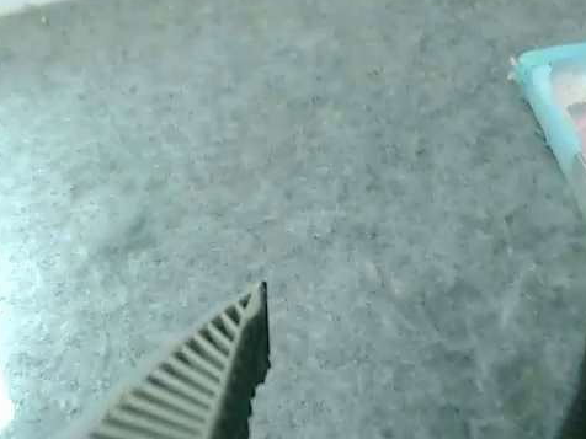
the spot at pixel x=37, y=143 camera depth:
11.2 in
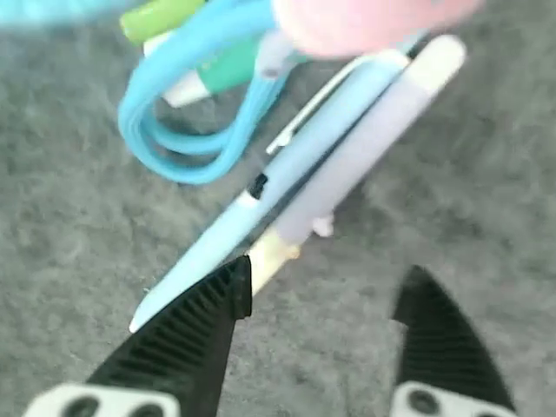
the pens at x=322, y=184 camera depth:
5.2 in
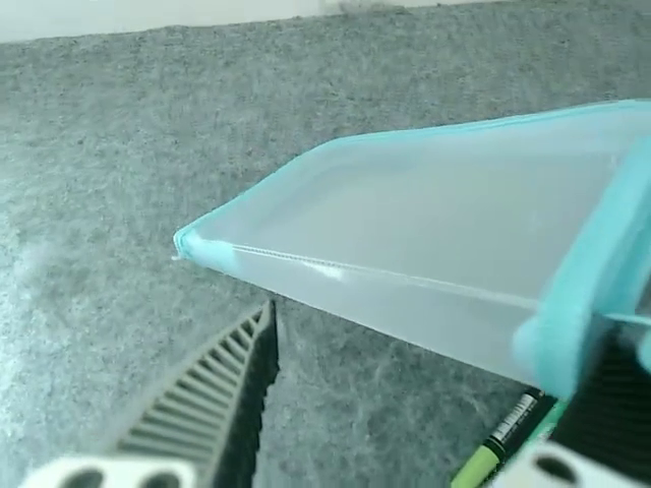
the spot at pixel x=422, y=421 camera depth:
8.2 in
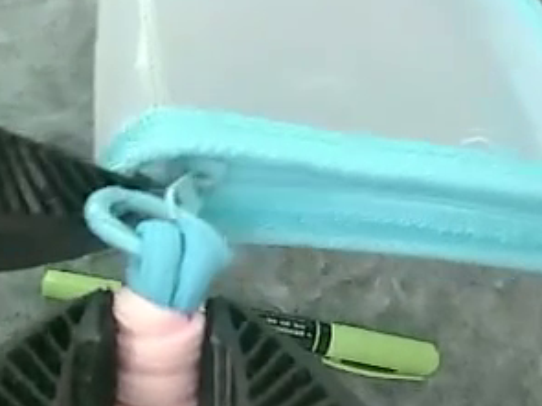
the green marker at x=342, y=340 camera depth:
11.8 in
